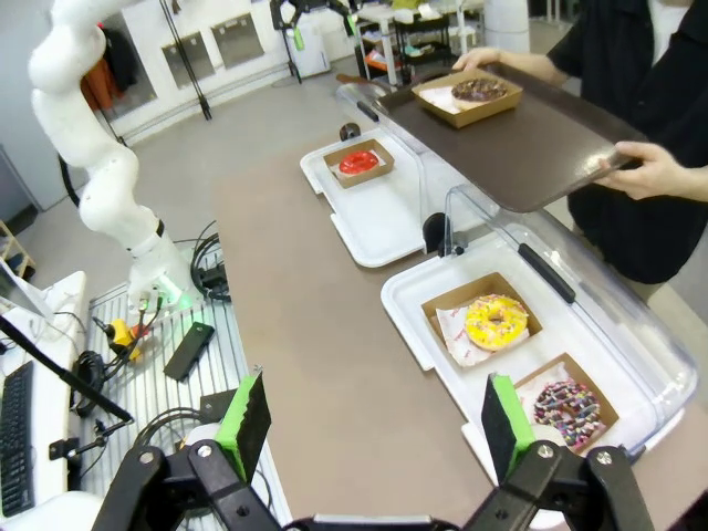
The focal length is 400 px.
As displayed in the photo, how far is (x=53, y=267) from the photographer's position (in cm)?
266.1

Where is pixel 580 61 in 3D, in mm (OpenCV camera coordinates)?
(441, -418, 616)

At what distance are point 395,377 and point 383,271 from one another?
21.2 centimetres

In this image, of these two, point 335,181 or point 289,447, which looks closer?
point 289,447

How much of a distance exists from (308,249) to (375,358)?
0.956ft

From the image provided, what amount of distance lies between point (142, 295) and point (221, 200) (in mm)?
321

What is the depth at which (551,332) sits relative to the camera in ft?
1.840

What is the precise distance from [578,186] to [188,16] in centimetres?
435.2

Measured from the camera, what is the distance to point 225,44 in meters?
3.703

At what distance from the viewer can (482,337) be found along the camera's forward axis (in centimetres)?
55.4

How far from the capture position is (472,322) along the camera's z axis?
0.575 metres

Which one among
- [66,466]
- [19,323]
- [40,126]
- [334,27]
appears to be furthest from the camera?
[334,27]

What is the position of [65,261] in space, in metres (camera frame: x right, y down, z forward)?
(-2.340, -0.114, 2.664)

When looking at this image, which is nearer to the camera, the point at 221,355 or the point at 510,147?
the point at 510,147

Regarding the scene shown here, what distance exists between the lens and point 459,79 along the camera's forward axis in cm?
62.5

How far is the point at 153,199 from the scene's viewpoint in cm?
292.9

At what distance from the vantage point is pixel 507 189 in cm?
45.3

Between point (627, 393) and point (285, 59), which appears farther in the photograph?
point (285, 59)

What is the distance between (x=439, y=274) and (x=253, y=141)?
294.5 centimetres

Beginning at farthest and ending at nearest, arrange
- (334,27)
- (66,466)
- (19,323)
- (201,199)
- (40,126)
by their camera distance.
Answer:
(334,27) → (40,126) → (201,199) → (19,323) → (66,466)

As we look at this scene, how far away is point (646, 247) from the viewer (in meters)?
0.616

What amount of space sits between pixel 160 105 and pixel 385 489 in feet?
14.994

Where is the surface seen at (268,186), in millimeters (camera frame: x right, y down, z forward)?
(-218, -226, 985)
